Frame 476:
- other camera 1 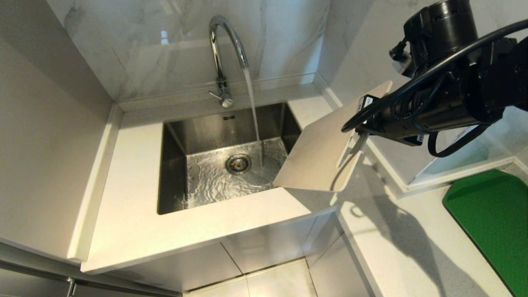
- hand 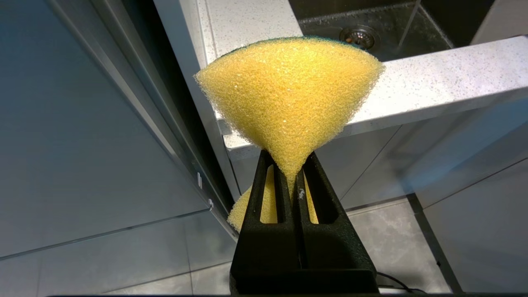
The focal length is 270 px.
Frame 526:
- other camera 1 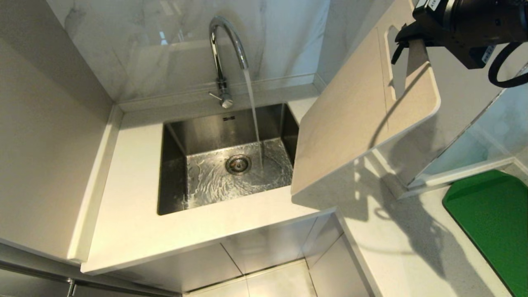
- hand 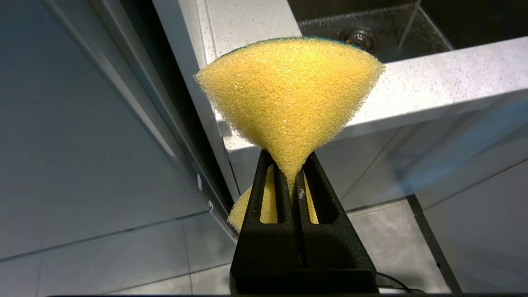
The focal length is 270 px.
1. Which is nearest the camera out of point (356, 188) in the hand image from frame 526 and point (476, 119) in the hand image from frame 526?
point (476, 119) in the hand image from frame 526
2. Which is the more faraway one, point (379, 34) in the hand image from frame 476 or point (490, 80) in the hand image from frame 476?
point (379, 34) in the hand image from frame 476
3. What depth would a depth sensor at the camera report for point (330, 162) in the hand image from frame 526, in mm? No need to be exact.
about 534 millimeters
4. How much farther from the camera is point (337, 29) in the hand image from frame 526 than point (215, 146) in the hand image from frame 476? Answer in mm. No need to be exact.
440 millimeters
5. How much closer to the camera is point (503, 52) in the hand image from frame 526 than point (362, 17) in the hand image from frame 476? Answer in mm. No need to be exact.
381 millimeters
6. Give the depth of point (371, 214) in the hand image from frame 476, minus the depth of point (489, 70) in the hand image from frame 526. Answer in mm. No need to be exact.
554 millimeters
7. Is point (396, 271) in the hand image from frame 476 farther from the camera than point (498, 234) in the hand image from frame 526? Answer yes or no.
yes
